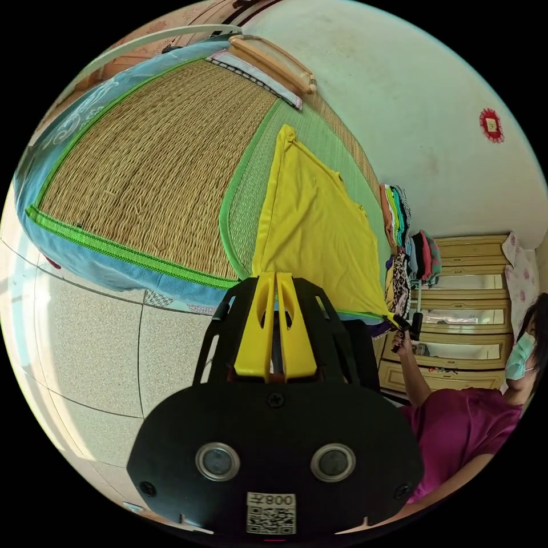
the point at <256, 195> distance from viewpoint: 30.3 cm.
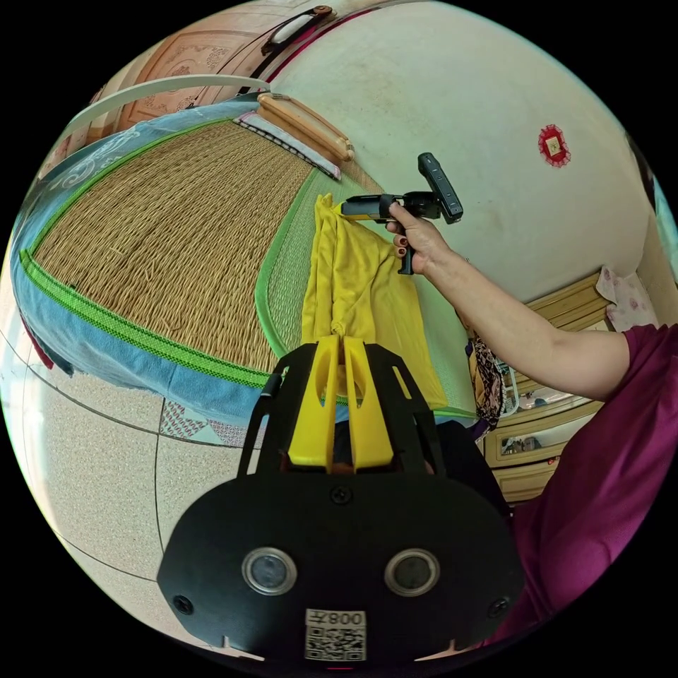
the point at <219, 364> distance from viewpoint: 18.1 cm.
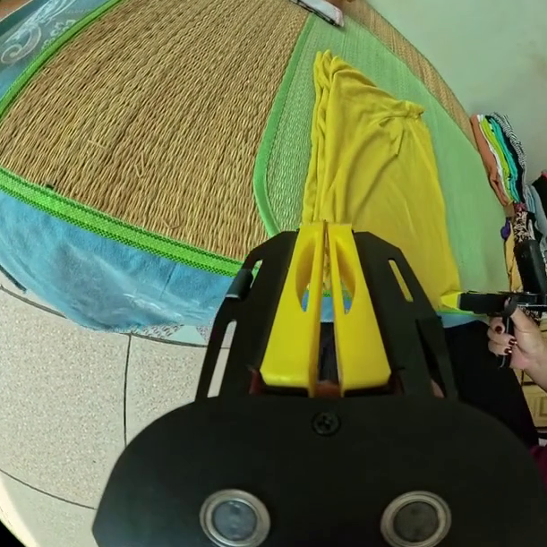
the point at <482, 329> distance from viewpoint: 52.4 cm.
